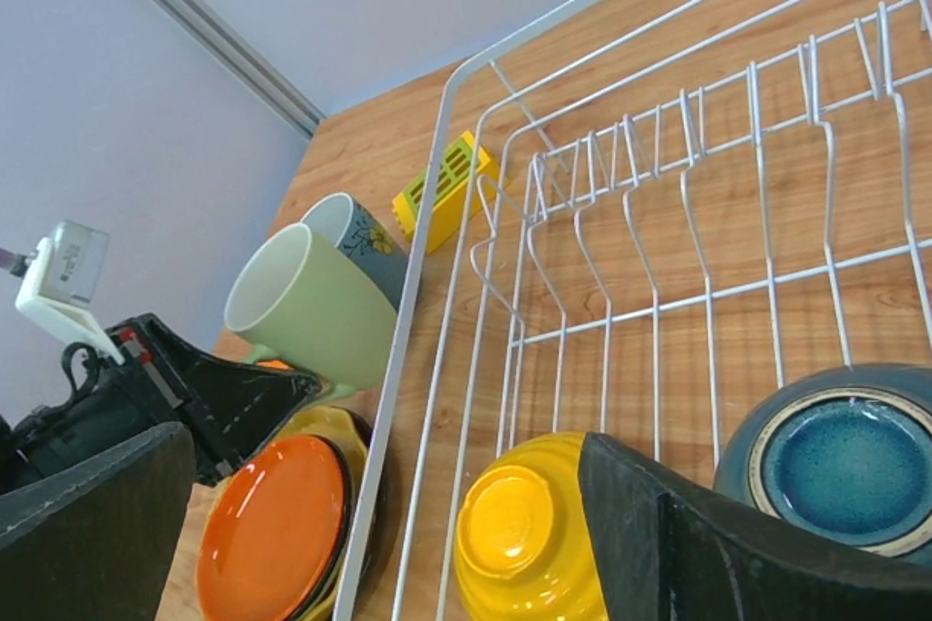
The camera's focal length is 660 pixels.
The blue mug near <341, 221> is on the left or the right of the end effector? Left
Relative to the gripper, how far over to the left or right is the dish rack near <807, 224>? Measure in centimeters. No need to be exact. 23 cm to the right
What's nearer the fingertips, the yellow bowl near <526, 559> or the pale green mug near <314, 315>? The yellow bowl
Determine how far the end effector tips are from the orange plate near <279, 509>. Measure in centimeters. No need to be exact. Approx. 37 cm
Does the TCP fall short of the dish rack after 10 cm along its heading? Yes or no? Yes
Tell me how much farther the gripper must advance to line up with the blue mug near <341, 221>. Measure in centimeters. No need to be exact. Approx. 34 cm
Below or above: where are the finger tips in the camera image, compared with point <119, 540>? Above
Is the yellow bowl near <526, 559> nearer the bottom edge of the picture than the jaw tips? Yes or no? Yes
